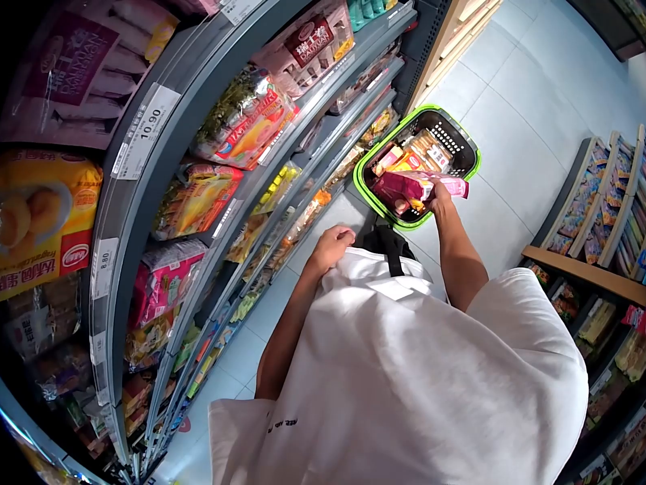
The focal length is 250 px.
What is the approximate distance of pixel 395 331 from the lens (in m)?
0.261

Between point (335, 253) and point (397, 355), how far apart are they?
0.275m

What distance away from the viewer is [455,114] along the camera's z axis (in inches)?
48.37

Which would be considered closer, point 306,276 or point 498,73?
point 306,276

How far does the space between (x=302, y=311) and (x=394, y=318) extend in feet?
0.645

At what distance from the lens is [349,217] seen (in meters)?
1.449

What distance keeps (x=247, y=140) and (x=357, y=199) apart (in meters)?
1.086

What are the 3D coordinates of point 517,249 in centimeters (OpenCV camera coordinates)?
(129.0, 4.4, 128.3)

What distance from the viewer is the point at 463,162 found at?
3.363 ft

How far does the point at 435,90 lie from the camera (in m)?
1.208

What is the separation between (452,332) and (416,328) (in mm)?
45

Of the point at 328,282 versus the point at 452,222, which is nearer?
the point at 328,282

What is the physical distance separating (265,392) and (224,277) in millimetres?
529

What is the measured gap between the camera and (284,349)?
1.315ft

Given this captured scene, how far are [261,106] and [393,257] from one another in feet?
1.183

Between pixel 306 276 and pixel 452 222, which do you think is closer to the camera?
pixel 306 276

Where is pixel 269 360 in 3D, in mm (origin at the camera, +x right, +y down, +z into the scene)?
(-98, 205, 396)

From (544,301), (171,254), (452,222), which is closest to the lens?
(544,301)

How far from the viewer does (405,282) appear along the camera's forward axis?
0.382m

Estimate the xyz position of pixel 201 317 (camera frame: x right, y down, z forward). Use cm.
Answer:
(-50.5, 30.4, 90.2)

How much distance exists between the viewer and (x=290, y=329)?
41.8cm

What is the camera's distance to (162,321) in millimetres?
498

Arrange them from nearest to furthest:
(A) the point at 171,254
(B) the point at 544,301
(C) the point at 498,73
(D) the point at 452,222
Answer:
1. (B) the point at 544,301
2. (A) the point at 171,254
3. (D) the point at 452,222
4. (C) the point at 498,73
